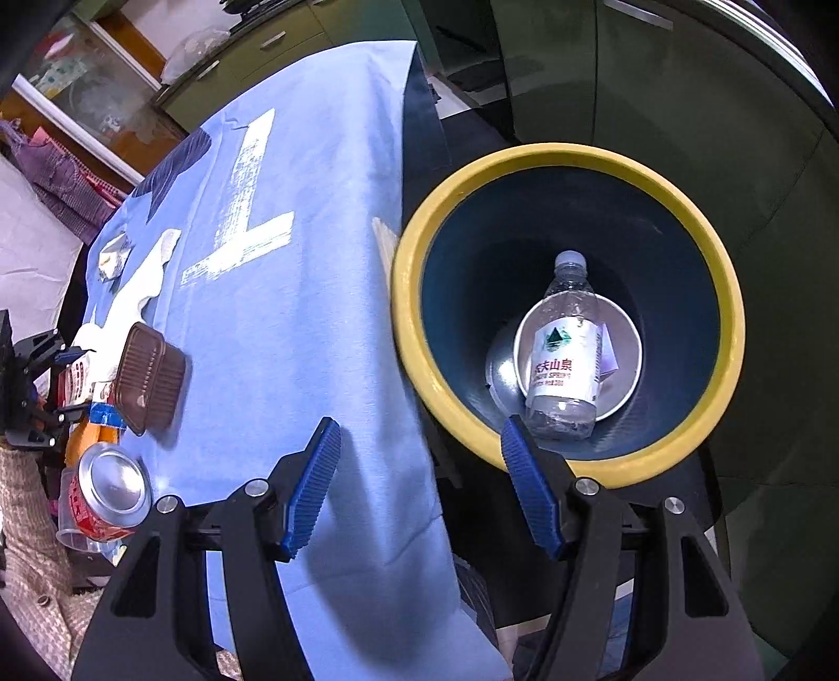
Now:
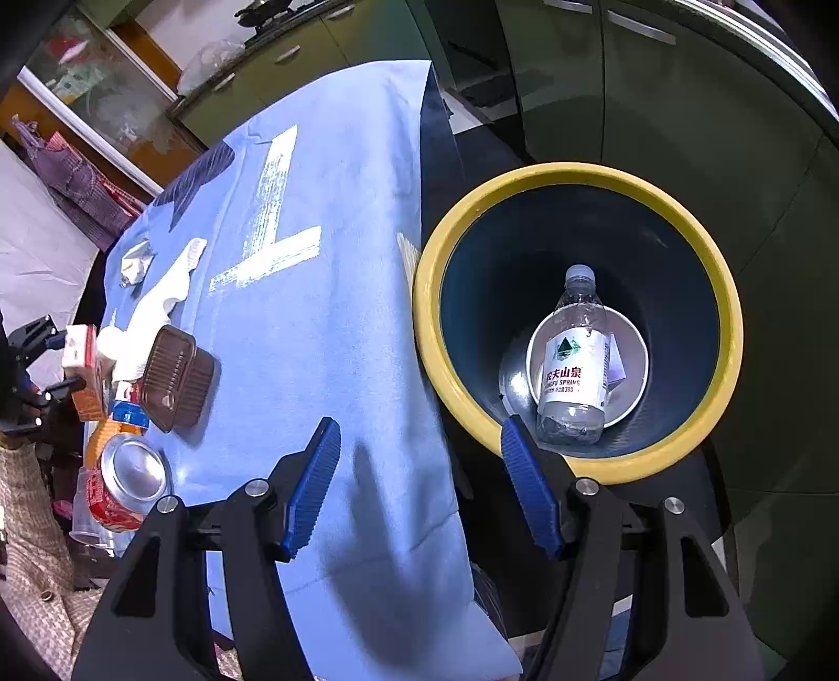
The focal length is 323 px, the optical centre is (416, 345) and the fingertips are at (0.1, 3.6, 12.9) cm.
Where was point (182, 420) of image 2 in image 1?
[155, 422]
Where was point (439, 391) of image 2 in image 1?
[418, 387]
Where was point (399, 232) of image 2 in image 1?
[375, 216]
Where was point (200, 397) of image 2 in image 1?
[172, 397]
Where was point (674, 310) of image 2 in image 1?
[670, 300]
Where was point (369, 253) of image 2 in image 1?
[342, 239]
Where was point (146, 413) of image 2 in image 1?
[122, 414]
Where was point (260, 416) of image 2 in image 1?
[230, 416]
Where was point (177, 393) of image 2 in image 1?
[149, 393]
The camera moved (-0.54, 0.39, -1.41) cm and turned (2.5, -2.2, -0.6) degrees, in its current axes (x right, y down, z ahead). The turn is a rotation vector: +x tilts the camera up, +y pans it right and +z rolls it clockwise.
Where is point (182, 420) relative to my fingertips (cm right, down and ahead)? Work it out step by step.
Match in image 1: (155, 422)
Lens distortion: too large to triangulate
Depth by eye ~ 18.1 cm
Right of the camera ~ -16.6 cm
Down from the camera ~ 5.4 cm
Offset = (right, down, depth) - fingertips = (-16.6, 5.4, 18.1) - (0.1, 3.6, 12.9) = (-16.7, 1.8, 5.2) cm
Between the fingers? no
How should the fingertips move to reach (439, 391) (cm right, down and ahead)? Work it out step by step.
Match in image 1: (418, 387)
Lens distortion: small
Corrected for the turn = (418, 387) rotated by (-2.5, 2.2, 0.6) degrees = (430, 402)
Parallax in y = 402 - 391 = 11 px
Pixels from centre = 402 - 345 = 57 px
Depth = (focal length * move down - pixels from centre * move ahead) / parallax = (323 * 0.39 - 57 * (-1.41)) / 11 = (125.97 - (-80.37)) / 11 = 206.34 / 11 = 18.8 cm
Right of the camera = (x - centre x) * depth / focal length = (439 - 416) * 18.8 / 323 = 1.3 cm
Down from the camera = (y - centre y) * depth / focal length = (391 - 345) * 18.8 / 323 = 2.7 cm
Offset = (right, down, depth) - fingertips = (1.3, 2.7, 18.8) - (0.1, 3.6, 12.9) = (1.2, -0.9, 5.9) cm
Between the fingers? no
